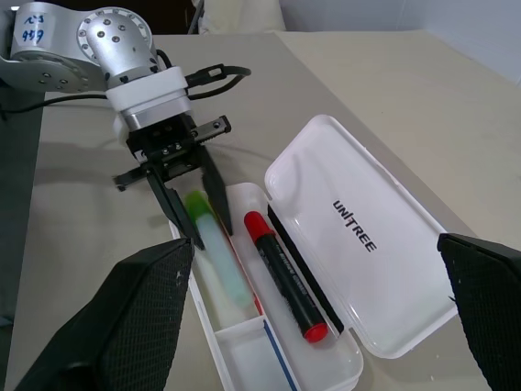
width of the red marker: 0.017 meters
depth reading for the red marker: 0.274 meters
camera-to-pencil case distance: 0.264 meters
